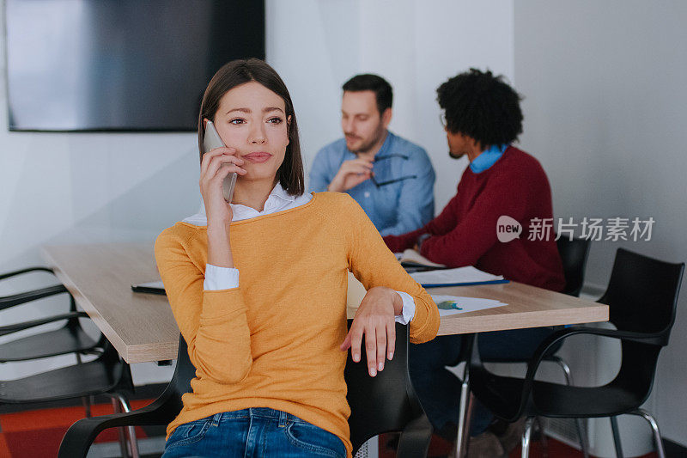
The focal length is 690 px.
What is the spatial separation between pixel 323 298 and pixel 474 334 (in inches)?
34.5

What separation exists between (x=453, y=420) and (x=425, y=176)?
49.2 inches

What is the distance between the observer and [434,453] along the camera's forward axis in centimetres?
278

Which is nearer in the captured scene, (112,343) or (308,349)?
(308,349)

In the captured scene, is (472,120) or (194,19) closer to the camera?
(472,120)

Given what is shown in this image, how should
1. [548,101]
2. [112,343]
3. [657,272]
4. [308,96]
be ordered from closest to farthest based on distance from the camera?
[112,343], [657,272], [548,101], [308,96]

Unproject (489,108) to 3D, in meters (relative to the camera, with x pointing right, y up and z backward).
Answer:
(0.55, 0.45, -2.60)

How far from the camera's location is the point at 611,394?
200 cm

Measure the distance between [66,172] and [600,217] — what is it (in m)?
2.57

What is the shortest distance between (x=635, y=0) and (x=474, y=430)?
175 centimetres

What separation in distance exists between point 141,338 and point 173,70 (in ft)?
8.05

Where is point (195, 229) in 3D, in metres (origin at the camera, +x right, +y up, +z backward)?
(-0.30, 0.00, -1.38)

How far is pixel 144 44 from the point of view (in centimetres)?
356

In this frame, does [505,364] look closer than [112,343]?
No

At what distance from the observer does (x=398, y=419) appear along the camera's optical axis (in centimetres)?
142

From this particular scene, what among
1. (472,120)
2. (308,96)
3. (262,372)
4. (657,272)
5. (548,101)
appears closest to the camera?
(262,372)

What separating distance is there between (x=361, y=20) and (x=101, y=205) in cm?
182

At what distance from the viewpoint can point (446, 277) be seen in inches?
83.6

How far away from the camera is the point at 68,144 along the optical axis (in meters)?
3.50

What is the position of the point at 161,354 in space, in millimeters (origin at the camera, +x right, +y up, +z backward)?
(-381, -262, -1441)

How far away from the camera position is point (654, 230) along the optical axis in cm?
260

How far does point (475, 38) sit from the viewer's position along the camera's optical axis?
367 cm

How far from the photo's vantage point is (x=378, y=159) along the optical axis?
342cm
